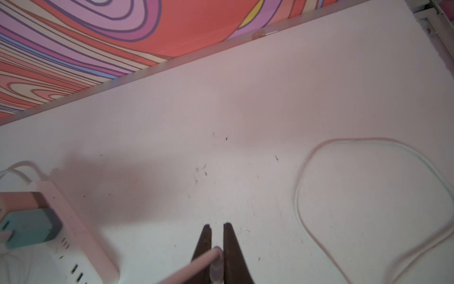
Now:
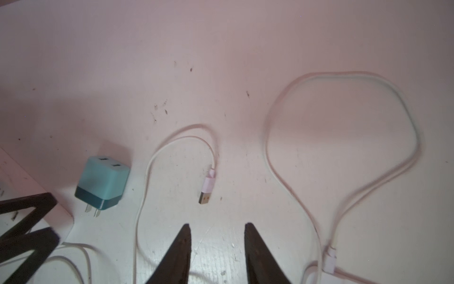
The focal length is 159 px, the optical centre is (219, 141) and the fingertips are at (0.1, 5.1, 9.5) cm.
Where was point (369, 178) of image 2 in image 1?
[412, 242]
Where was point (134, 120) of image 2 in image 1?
[179, 181]
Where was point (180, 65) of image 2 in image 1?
[217, 135]
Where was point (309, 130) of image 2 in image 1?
[338, 191]
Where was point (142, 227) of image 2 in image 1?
out of view
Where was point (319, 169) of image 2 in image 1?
[354, 230]
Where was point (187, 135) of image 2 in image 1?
[224, 194]
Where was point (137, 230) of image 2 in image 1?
out of view
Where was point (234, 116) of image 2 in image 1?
[266, 178]
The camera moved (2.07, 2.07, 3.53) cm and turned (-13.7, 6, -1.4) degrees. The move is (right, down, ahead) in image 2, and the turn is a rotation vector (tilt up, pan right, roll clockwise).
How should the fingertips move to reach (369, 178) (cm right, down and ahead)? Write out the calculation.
Match in image 1: (412, 242)
Lens distortion: small, but non-square pixels can throw off triangulation
Depth by eye ≈ 15.5 cm
Right of the camera ≈ 14.7 cm
Down from the camera ≈ 3.3 cm
From the fingertips = (right, down, depth) − fingertips = (14.7, 3.3, 15.5) − (0.1, 5.1, 9.5) = (14.6, -1.8, 6.0) cm
Between the fingers? no
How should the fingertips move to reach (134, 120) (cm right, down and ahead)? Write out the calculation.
Match in image 1: (179, 181)
Lens distortion: small
Corrected for the turn = (179, 181) rotated by (13.7, -6, 1.4) degrees = (162, 142)
Disparity in x = 162 − 134 = 28 px
Pixels from centre = 162 − 219 = -57 px
Depth = (focal length × move right − pixels from centre × move ahead) ÷ disparity = (159 × 2.07 − (-57) × 3.53) ÷ 28 = (329.13 − (-201.21)) ÷ 28 = 530.34 ÷ 28 = 18.9 cm
Right of the camera = (x − centre x) × depth ÷ focal length = (134 − 219) × 18.9 ÷ 159 = -10.1 cm
Down from the camera = (y − centre y) × depth ÷ focal length = (120 − 141) × 18.9 ÷ 159 = -2.5 cm
From the fingertips = (right, down, depth) − fingertips = (-10.1, -2.5, 18.9) − (0.1, 5.1, 9.5) = (-10.2, -7.6, 9.4) cm
Between the fingers? no
